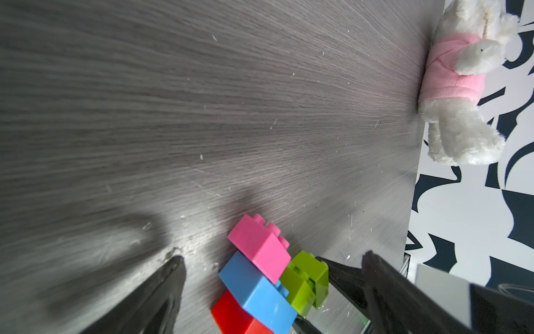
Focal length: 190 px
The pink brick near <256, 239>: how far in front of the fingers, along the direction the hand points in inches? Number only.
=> 0.8
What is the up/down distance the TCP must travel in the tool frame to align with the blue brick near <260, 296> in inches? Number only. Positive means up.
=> -1.2
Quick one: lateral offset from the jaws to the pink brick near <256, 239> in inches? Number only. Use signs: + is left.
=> +0.3
